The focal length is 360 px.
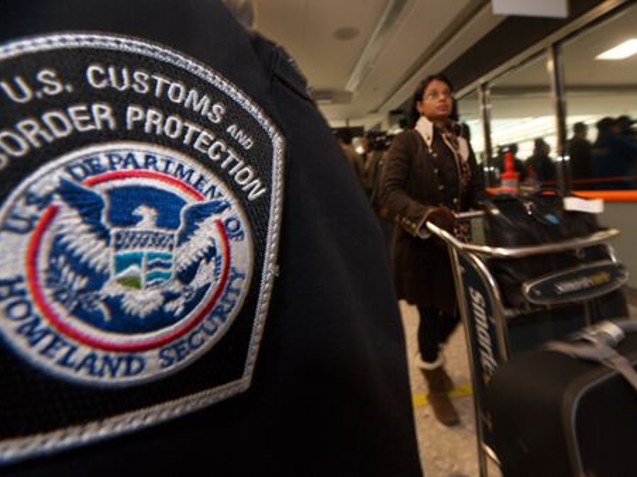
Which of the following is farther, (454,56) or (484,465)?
(454,56)

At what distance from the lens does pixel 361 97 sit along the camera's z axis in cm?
780

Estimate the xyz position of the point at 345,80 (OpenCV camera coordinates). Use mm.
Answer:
(548, -3012, 6803)

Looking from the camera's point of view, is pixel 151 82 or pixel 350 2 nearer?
pixel 151 82

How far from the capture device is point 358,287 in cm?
31

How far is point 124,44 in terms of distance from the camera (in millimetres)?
214

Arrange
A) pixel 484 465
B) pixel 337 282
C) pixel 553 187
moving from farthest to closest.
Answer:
pixel 553 187
pixel 484 465
pixel 337 282

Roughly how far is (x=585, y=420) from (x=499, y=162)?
16.5ft

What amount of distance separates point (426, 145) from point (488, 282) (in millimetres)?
692

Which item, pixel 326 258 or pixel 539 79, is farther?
pixel 539 79

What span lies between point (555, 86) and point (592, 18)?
656 mm

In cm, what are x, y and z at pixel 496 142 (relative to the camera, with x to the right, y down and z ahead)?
(256, -137, 486)

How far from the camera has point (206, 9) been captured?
26 cm

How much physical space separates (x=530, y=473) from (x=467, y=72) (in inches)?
219

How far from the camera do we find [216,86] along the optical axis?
0.24m

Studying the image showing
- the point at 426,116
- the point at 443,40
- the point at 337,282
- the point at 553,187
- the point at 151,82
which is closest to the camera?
the point at 151,82

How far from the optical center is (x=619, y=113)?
9.90 feet

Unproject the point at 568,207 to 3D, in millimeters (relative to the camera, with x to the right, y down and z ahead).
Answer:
(717, -88, 951)

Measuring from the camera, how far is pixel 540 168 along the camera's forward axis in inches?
156

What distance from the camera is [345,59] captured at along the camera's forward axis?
5.68 meters

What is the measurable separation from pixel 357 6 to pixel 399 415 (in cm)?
458

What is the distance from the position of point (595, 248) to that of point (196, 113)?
1.16 m

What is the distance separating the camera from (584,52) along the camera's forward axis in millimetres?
3311
